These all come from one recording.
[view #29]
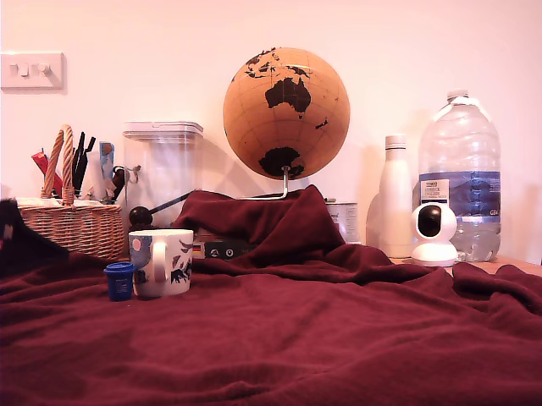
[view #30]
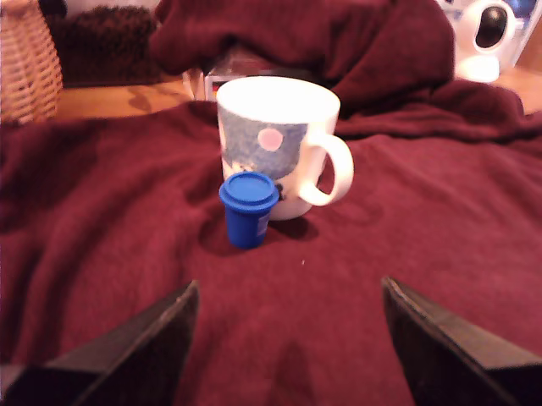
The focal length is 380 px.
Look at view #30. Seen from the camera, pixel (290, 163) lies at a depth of 245 mm.
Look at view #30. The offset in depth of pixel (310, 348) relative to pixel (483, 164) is -178 mm.
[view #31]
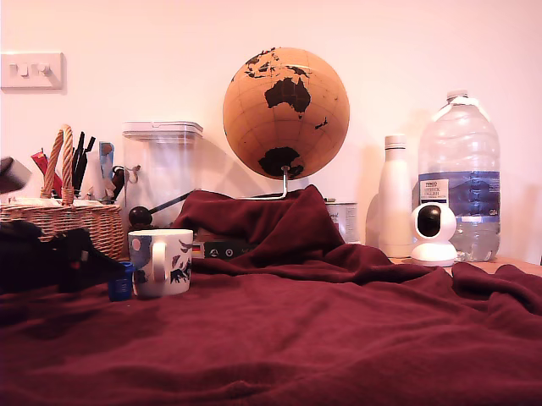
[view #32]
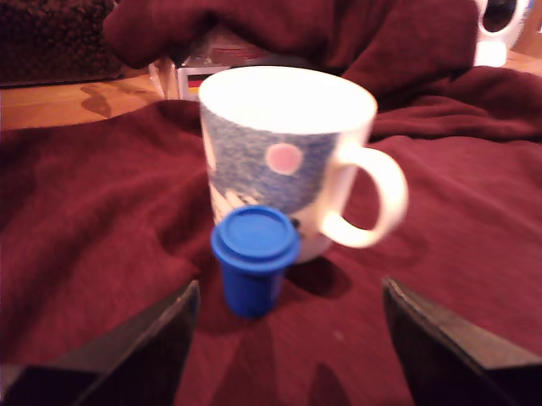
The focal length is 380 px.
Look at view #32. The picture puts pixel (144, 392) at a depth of 90 mm.
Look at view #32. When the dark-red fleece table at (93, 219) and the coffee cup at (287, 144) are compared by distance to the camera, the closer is the coffee cup.
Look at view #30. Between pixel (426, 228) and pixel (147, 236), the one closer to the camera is pixel (147, 236).
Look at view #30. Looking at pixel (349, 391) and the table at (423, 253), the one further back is the table at (423, 253).
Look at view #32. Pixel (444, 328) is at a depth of 90 mm.
